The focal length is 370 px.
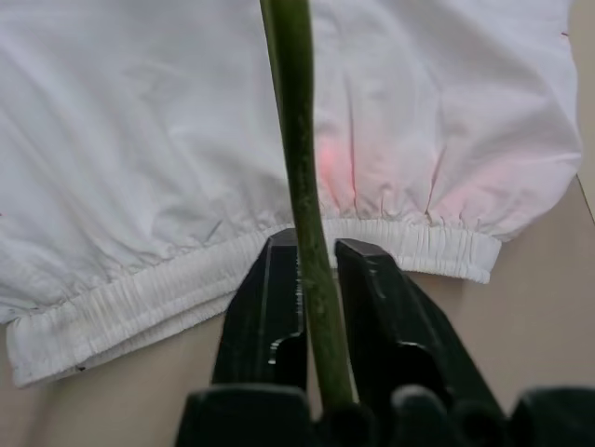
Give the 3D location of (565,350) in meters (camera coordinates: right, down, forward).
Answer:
(0.166, 0.079, 0.228)

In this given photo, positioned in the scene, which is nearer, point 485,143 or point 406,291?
point 406,291

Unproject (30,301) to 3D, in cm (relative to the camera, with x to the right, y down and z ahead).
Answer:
(-10.1, 3.0, 13.7)

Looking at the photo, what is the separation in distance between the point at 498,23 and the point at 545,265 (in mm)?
160

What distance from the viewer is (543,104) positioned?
208 millimetres

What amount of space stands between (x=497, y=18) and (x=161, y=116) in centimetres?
22.4

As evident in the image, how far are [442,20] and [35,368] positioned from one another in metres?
0.268

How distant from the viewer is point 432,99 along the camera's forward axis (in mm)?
214

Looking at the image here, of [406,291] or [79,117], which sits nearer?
[406,291]

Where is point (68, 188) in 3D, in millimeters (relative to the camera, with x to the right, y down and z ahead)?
(-102, -15, 161)

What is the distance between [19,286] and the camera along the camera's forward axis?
0.137 m

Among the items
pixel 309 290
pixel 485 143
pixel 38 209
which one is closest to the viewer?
pixel 309 290

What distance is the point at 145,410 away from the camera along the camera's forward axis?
0.541 ft

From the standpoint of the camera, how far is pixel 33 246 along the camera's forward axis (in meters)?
0.144

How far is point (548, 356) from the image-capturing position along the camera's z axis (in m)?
0.224

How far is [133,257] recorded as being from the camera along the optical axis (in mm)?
161

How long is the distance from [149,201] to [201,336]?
6.9 centimetres

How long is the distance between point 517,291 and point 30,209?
26.1 centimetres

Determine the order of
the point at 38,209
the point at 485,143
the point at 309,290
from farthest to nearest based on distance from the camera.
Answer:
1. the point at 485,143
2. the point at 38,209
3. the point at 309,290

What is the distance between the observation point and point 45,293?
13.9 cm

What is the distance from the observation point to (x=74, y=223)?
156 millimetres

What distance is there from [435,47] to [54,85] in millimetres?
208

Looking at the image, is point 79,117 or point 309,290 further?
point 79,117
